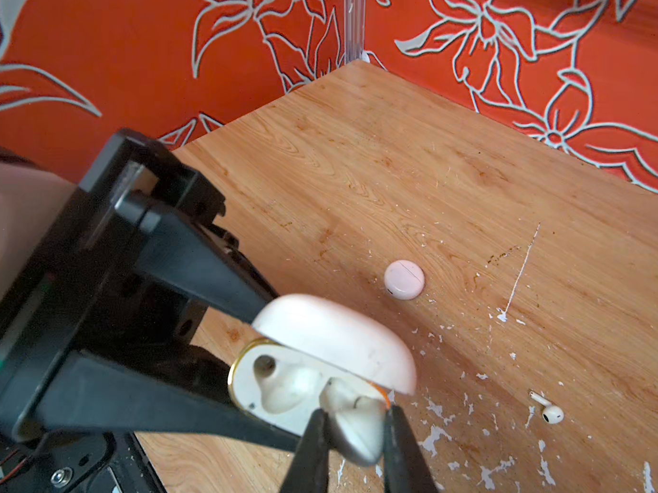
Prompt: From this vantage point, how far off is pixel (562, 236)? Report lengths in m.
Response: 0.434 m

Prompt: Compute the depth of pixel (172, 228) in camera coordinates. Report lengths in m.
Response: 0.118 m

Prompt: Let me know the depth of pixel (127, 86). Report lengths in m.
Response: 0.545 m

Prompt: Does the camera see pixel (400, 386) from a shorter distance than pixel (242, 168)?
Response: yes

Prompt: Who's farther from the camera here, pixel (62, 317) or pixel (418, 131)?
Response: pixel (418, 131)

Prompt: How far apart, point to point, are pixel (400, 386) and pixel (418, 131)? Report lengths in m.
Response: 0.586 m

